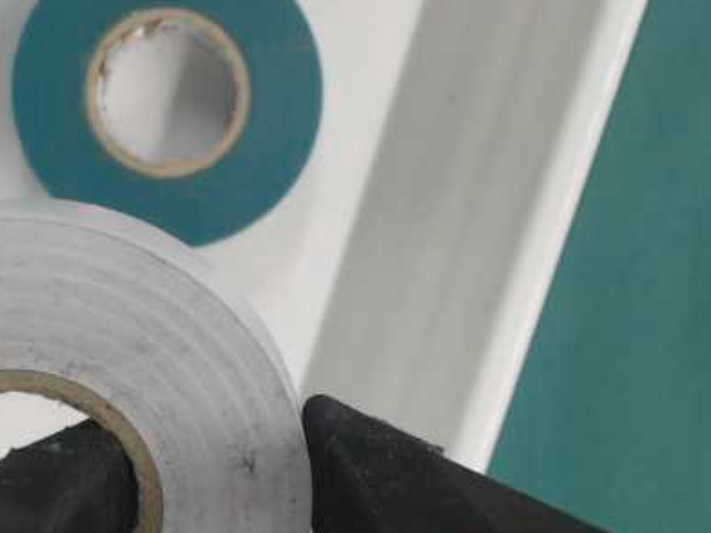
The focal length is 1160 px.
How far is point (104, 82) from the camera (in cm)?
26.8
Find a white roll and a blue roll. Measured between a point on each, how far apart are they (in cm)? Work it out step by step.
White roll: at (68, 296), depth: about 13.3 cm
Blue roll: at (200, 205), depth: about 26.7 cm
Gap in the image plane: about 3.5 cm
Depth gap = 26.7 - 13.3 = 13.4 cm
Total distance = sqrt(gap in the image plane^2 + depth gap^2) = sqrt(3.5^2 + 13.4^2) = 13.8 cm
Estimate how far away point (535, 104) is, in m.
0.260
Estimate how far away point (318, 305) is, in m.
0.292
